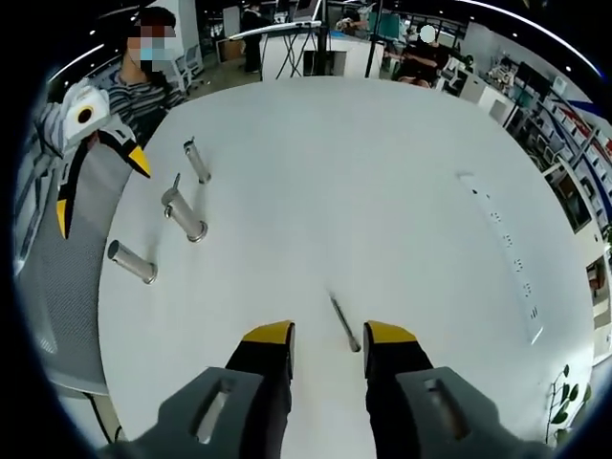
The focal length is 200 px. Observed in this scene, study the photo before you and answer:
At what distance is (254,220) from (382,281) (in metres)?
0.136

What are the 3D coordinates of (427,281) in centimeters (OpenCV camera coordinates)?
(10.5, 4.6, 17.3)

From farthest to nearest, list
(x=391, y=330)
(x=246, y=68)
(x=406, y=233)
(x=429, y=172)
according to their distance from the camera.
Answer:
(x=246, y=68)
(x=429, y=172)
(x=406, y=233)
(x=391, y=330)

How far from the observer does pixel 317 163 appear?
244mm

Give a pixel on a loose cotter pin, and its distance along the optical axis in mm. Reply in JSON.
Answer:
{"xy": [344, 326], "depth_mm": 152}

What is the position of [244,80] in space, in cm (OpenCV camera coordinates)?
(-117.3, -238.5, 232.3)

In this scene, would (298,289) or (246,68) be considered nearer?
(298,289)

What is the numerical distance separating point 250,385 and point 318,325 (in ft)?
0.345

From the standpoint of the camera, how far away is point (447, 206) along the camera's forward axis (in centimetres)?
22.2

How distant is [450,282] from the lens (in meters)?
0.173

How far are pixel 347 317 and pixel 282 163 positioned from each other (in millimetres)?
193

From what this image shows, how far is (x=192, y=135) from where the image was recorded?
0.283 m

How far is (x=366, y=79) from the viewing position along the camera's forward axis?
0.451m

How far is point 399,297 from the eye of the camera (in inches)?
6.50

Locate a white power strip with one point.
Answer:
(510, 245)

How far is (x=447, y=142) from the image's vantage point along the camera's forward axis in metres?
0.305

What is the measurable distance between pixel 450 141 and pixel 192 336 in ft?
1.635

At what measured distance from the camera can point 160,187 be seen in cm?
21.9

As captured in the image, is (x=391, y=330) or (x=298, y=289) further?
(x=298, y=289)
